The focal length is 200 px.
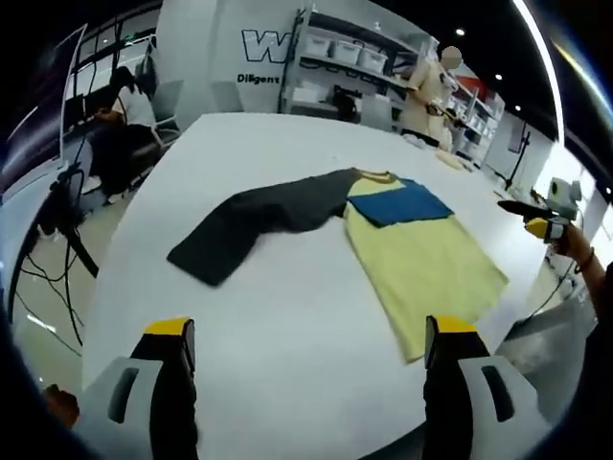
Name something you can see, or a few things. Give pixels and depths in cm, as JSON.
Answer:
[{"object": "yellow shirt", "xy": [422, 264], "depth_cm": 29.1}, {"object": "white table", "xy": [278, 327], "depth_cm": 18.7}]

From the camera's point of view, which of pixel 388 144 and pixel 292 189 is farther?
pixel 388 144

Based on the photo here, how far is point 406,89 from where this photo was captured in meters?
1.203

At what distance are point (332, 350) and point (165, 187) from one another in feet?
1.299

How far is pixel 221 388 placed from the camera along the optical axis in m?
0.126

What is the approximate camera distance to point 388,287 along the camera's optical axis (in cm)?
24.6

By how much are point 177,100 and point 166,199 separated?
170.6cm

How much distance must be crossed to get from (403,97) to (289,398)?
3582 mm

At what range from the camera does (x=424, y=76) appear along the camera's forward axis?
1032 mm

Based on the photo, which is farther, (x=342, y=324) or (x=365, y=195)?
(x=365, y=195)

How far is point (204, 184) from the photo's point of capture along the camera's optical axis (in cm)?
34.4

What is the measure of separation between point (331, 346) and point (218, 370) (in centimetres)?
11.3

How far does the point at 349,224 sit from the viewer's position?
0.322 meters

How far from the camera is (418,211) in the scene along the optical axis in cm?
40.7

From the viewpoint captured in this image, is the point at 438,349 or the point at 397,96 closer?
the point at 438,349

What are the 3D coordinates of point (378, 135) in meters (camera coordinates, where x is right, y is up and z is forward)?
(0.368, 0.516, 0.982)

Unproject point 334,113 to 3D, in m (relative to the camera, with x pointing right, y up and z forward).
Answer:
(0.270, 1.338, 2.053)

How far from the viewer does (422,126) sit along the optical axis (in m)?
1.261
